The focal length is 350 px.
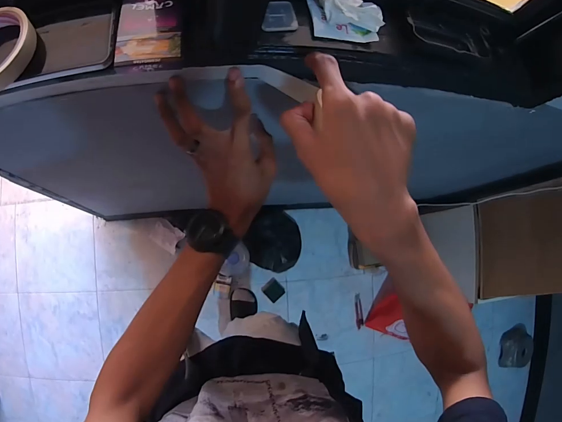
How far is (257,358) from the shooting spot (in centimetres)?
49.6

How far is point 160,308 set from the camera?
35.5 centimetres

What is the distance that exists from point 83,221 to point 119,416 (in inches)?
49.07

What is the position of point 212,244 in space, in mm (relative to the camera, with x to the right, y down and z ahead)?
(-75, 36, 378)

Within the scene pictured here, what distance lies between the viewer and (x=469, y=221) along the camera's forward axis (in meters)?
1.149

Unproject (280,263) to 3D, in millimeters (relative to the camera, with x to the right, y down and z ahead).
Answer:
(0, 204, 1372)

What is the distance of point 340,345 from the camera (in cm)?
144.0

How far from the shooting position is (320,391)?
37.0 cm

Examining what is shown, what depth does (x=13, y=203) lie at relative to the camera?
1229 millimetres

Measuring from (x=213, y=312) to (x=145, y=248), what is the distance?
377 mm

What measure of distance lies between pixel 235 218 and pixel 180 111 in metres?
0.135

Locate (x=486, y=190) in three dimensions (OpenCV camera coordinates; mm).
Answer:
(656, -72, 984)

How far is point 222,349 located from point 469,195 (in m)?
0.918

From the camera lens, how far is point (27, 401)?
3.663ft

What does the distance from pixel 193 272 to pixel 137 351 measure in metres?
0.108

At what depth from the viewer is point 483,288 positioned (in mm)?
1046

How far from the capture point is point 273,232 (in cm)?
133.0

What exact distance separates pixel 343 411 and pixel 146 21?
42.8 cm
